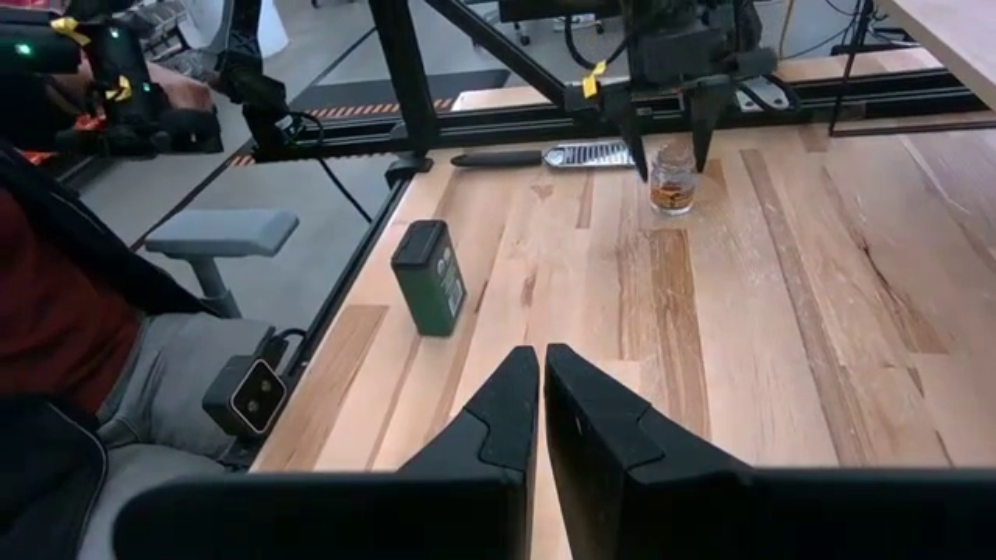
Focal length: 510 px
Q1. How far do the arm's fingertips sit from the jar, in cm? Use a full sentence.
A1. Distance from the claw tips to the jar is estimated at 42.1 centimeters.

